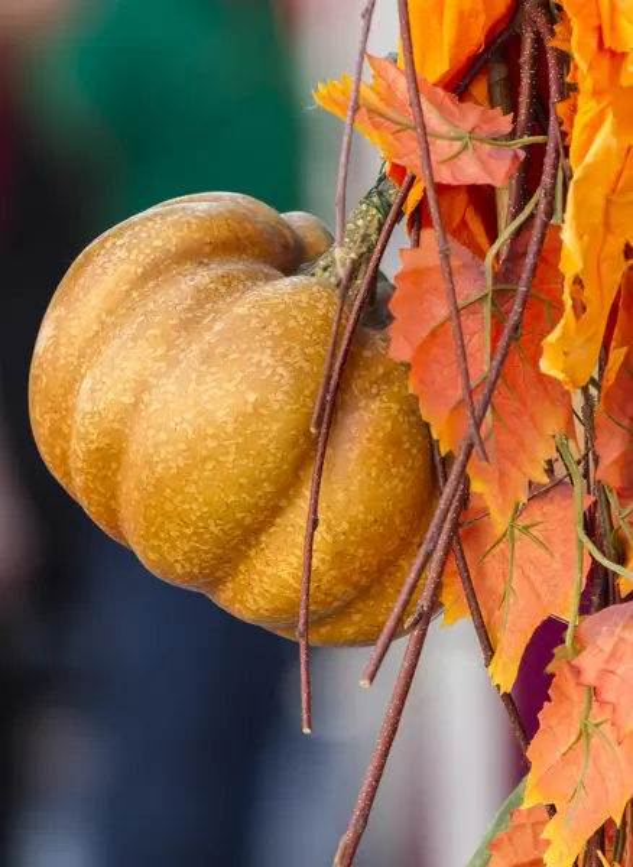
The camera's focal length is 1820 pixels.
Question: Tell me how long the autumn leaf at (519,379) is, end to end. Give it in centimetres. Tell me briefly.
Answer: Roughly 8.6 cm at its longest.

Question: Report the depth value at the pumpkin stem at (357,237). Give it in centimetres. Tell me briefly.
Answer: 65.1 cm or so.

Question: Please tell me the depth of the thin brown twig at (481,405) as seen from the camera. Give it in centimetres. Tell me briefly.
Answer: The camera is 52.1 cm from the thin brown twig at (481,405).

